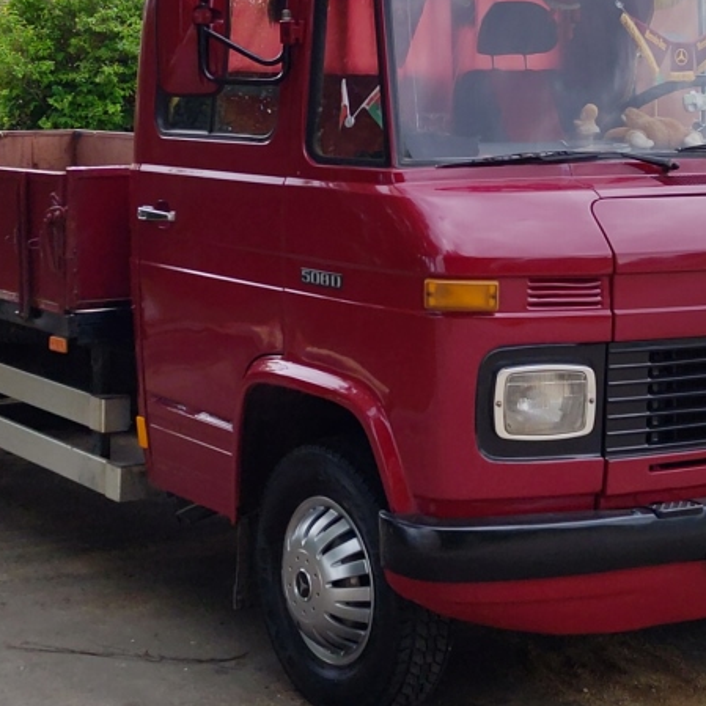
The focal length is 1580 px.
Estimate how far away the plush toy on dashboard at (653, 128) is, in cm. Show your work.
Edge pixels: (608, 130), (678, 147)
True size ≈ 21.2 cm
Apparent size = √((678 - 608)² + (147 - 130)²) = 72 px
Depth = focal length · true size / apparent size = 1580 · 21.2 / 72 = 465.2 cm
